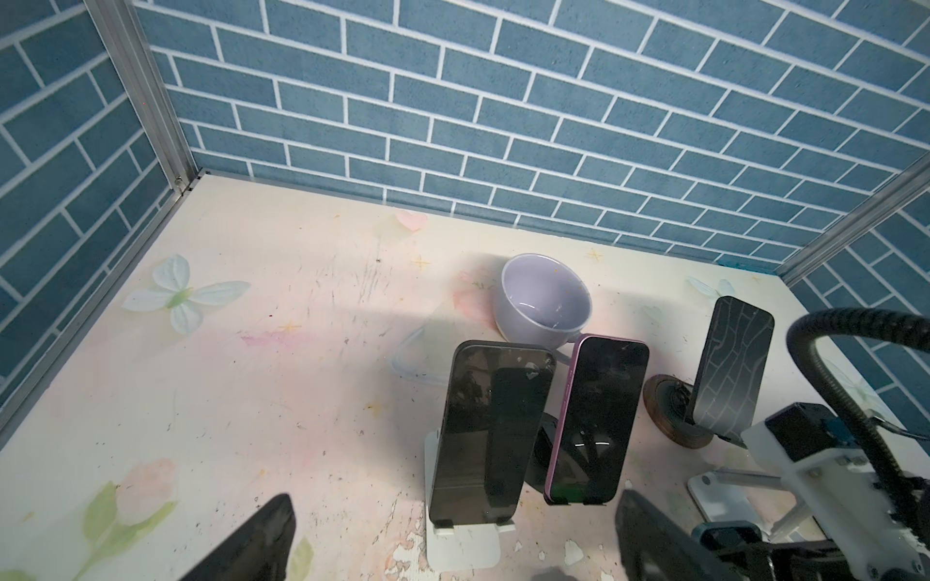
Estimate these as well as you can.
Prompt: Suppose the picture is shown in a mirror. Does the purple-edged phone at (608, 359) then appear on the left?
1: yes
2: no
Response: 1: yes

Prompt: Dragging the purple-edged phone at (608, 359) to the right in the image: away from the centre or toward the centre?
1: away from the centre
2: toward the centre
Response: 1: away from the centre

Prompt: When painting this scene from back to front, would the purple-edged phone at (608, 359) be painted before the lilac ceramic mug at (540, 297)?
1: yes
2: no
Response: 2: no

